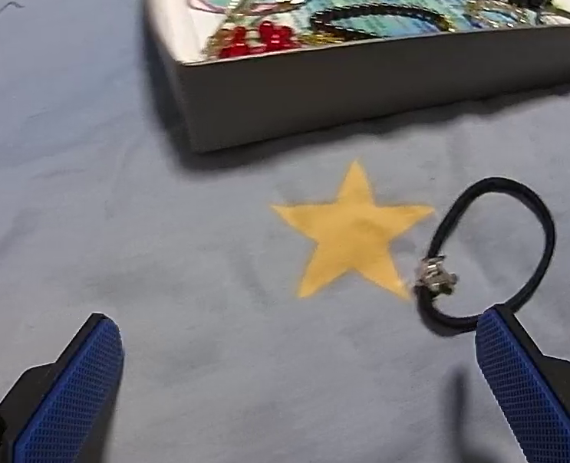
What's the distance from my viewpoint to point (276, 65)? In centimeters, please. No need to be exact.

14cm

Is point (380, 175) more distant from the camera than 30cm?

no

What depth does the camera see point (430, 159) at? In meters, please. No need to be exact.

0.17m

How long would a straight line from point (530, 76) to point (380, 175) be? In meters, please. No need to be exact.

0.09m

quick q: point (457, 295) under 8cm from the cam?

no

